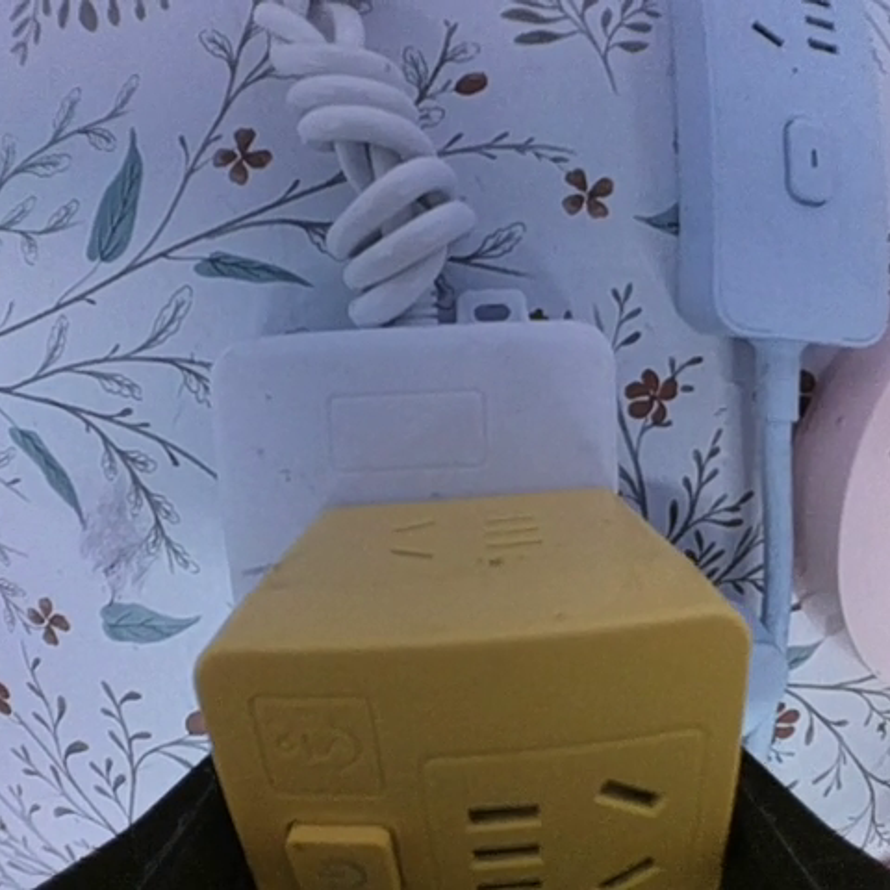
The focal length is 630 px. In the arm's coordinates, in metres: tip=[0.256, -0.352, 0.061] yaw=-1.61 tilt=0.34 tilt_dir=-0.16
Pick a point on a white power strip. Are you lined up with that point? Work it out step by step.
White power strip: pixel (340, 418)
Going straight down, the gripper lands at: (469, 623)
Gap right in the image ~ -0.024 m
Gap up in the image ~ 0.053 m
Image right, in the arm's axes = (cos(yaw), sin(yaw)) = (cos(-1.61), sin(-1.61)) = (-0.039, -0.999)
Image up, in the arm's axes = (-sin(yaw), cos(yaw)) = (0.999, -0.039)
Move = gap right * image right + gap up * image up = -0.024 * (-0.039, -0.999) + 0.053 * (0.999, -0.039) = (0.054, 0.022) m
Target = tip + move = (0.256, -0.352) + (0.054, 0.022) = (0.310, -0.330) m
Distance to move = sqrt(0.054**2 + 0.022**2) = 0.058 m
Lined up (within 0.02 m)? 0.058 >= 0.02, so no
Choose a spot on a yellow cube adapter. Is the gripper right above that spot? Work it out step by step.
Yellow cube adapter: pixel (484, 694)
Going straight down, the gripper lands at: (469, 623)
Gap right in the image ~ 0.000 m
Gap up in the image ~ 0.031 m (as if seen from straight overhead; perspective puts the point's pixel below the landing spot)
Image right, in the arm's axes = (cos(yaw), sin(yaw)) = (cos(-1.61), sin(-1.61)) = (-0.039, -0.999)
Image up, in the arm's axes = (-sin(yaw), cos(yaw)) = (0.999, -0.039)
Move = gap right * image right + gap up * image up = 0.000 * (-0.039, -0.999) + 0.031 * (0.999, -0.039) = (0.031, -0.001) m
Target = tip + move = (0.256, -0.352) + (0.031, -0.001) = (0.287, -0.353) m
Distance to move = sqrt(0.031**2 + (-0.001)**2) = 0.031 m
Lined up (within 0.02 m)? 0.031 >= 0.02, so no
